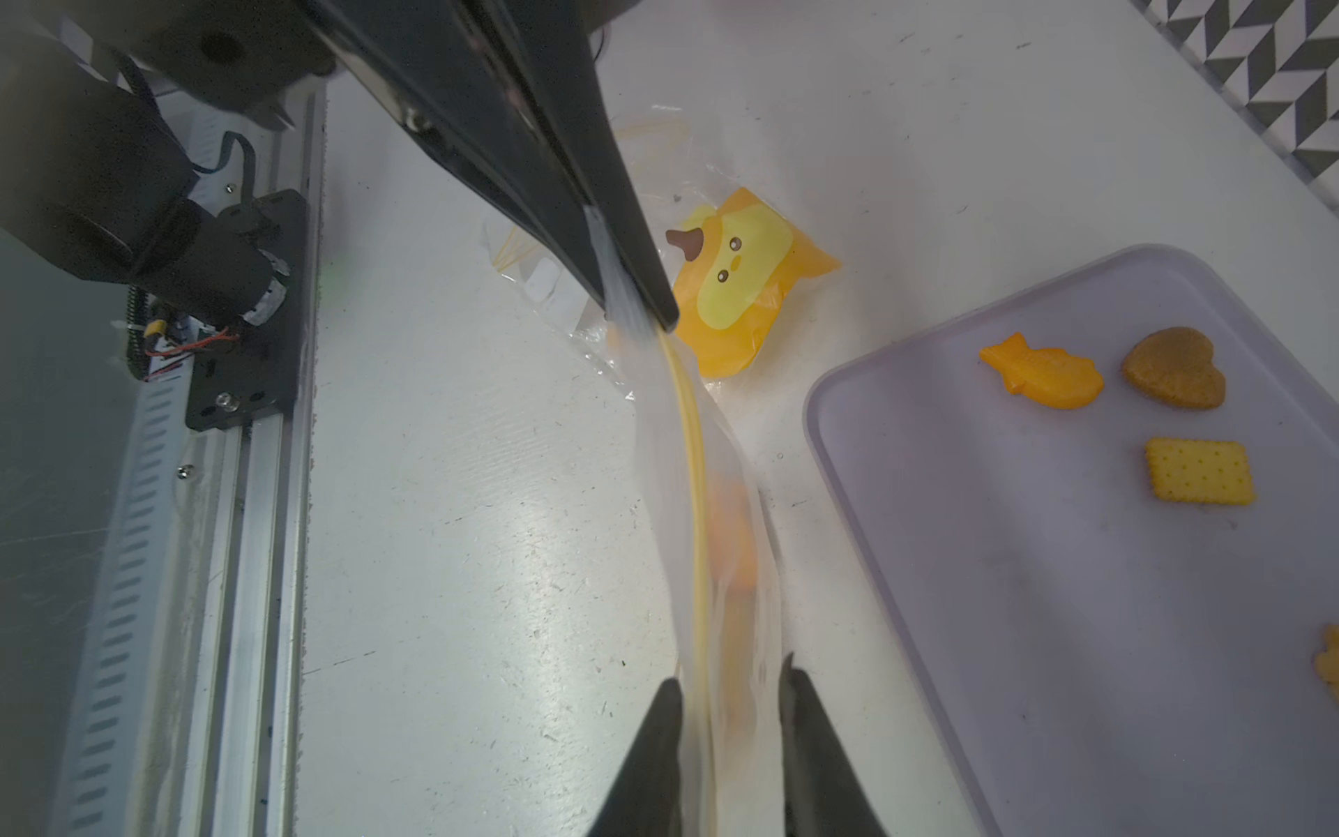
<question>Is the fish located at column 1057, row 379's width under 6 cm? (Y/N)</question>
<answer>Y.</answer>
<question>Estimate the distance from the camera to the fish located at column 1057, row 379. Report lengths in cm.</question>
<answer>28.0 cm.</answer>
<question>Judging from the image, how far is the lilac tray located at column 1109, row 623 from the fish located at column 1057, row 379 in cm?</question>
<answer>12.8 cm.</answer>
<question>Estimate the distance from the camera to the lilac tray. Report lengths in cm.</question>
<answer>24.4 cm.</answer>
